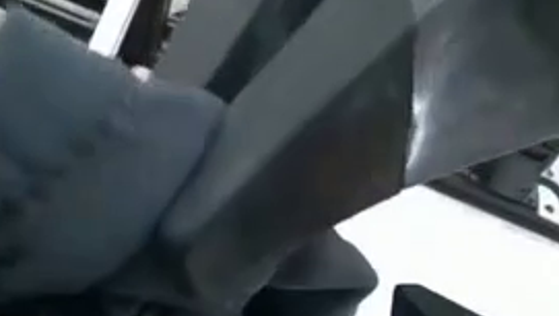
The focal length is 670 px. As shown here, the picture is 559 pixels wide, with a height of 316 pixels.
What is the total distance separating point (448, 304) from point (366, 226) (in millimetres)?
473

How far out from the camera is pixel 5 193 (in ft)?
0.21

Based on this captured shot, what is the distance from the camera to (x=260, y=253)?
78 millimetres

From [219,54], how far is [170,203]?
2.2cm

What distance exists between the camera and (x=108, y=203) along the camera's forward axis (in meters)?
0.07

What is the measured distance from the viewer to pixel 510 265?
0.58 m

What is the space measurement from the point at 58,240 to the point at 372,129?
3.7cm

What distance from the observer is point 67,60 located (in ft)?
0.22

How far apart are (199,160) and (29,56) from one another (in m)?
0.02

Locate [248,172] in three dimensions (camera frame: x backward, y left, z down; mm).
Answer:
(-71, 3, 2)

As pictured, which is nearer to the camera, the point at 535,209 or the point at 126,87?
the point at 126,87

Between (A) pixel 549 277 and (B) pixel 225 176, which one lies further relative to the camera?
(A) pixel 549 277

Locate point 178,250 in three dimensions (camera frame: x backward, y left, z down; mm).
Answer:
(-71, 11, 10)

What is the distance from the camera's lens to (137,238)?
7.2 cm

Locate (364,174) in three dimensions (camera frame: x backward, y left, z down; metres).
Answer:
(-0.082, -0.010, 0.002)

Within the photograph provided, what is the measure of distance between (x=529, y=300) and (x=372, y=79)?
0.54 meters

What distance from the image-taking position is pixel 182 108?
0.07 m

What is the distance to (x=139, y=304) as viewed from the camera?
0.272ft

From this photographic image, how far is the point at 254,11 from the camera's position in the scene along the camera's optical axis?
0.285 feet

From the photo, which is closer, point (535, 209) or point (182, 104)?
point (182, 104)

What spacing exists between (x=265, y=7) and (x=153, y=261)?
0.118 feet
